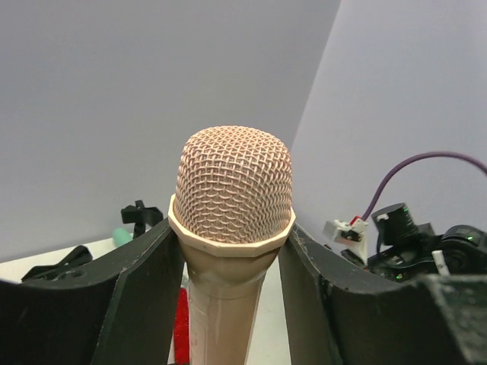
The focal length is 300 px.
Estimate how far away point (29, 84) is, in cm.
54.9
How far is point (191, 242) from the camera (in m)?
0.102
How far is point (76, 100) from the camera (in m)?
0.609
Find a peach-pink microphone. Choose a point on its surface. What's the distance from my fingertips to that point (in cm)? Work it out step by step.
Where the fingertips would meet: pixel (231, 220), depth ~ 14.9 cm
Peach-pink microphone: pixel (232, 217), depth ~ 9.8 cm
Ahead = object depth - fingertip depth = 9.8 - 14.9 = -5.1 cm
Right of the fingertips ~ 0.2 cm
Down from the fingertips ~ -0.7 cm
Straight-line distance = sqrt(ahead**2 + right**2 + down**2) = sqrt((-5.1)**2 + 0.2**2 + (-0.7)**2) = 5.2 cm
